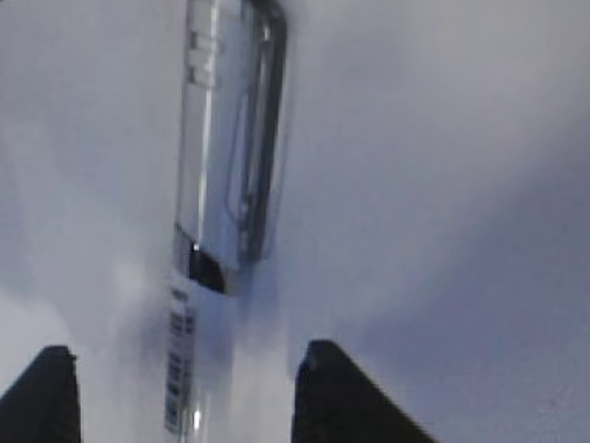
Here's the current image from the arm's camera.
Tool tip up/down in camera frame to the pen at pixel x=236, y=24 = up
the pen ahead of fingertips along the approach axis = 0.016 m
